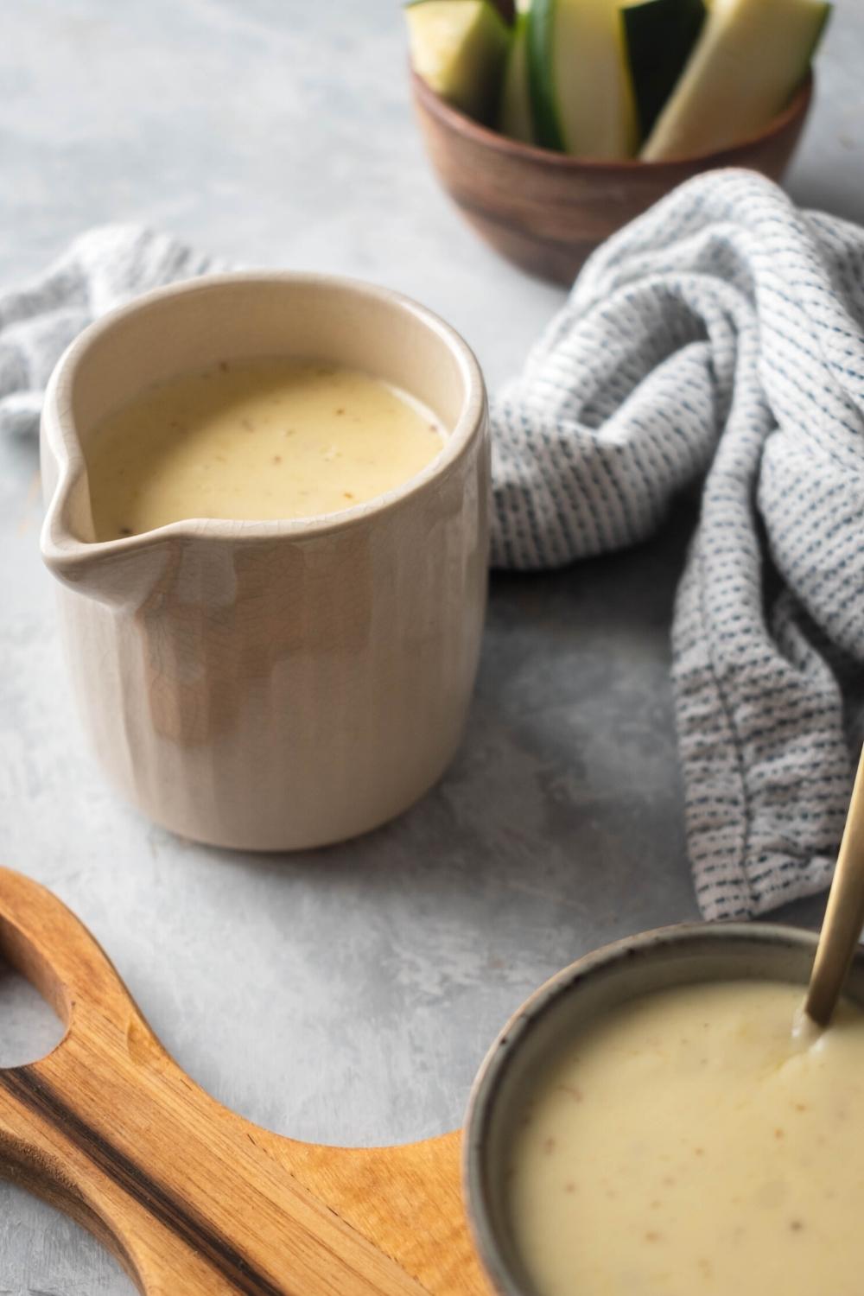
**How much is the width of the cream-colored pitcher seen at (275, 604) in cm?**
Approximately 8.6 cm.

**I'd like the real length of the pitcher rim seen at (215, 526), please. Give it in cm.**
Approximately 8.4 cm.

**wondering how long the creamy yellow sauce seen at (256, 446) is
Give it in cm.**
Approximately 7.5 cm.

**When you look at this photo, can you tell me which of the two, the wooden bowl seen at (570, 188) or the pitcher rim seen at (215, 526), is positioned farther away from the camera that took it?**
The wooden bowl.

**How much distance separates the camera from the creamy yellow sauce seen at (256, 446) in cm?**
Approximately 49.1 cm.

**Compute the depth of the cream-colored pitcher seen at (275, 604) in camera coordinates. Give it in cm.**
Approximately 44.3 cm.

